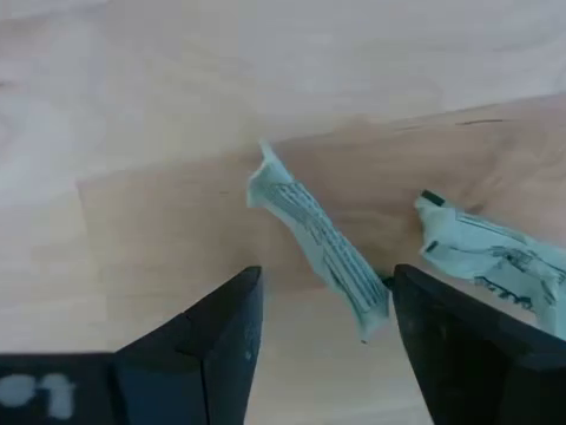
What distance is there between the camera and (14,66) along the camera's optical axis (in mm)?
106

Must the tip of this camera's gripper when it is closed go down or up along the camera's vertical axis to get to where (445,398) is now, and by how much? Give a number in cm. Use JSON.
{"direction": "down", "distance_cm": 1.8}

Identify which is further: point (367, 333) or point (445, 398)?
point (367, 333)

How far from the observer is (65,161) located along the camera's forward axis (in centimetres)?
10.9

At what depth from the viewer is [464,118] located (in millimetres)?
105

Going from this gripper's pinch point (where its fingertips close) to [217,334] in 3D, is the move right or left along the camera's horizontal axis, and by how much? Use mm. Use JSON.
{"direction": "left", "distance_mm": 26}

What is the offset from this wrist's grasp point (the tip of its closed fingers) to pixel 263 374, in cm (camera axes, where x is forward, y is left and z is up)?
(0.9, 2.0, -3.0)

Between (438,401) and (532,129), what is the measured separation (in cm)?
7.8

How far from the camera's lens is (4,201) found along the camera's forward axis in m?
0.111

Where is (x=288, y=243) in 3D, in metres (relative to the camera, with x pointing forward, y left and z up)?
(0.111, -0.002, -0.009)

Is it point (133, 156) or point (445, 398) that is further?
point (133, 156)

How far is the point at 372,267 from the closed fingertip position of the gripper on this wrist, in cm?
1.3

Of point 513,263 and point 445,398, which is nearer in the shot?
point 445,398

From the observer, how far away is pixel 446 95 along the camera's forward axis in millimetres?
104

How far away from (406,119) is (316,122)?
0.98 inches

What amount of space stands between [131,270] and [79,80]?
0.055m

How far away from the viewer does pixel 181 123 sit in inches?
4.20

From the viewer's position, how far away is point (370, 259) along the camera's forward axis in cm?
11.1

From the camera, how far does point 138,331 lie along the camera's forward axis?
116mm

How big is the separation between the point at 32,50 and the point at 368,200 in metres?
0.100

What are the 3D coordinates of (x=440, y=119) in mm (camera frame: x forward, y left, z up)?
(105, -44, 26)

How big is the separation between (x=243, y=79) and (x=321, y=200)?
0.129 feet

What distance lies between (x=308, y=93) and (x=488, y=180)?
0.187 ft

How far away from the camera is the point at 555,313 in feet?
0.320

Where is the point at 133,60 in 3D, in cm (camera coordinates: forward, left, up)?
(10.5, 4.0, 4.1)
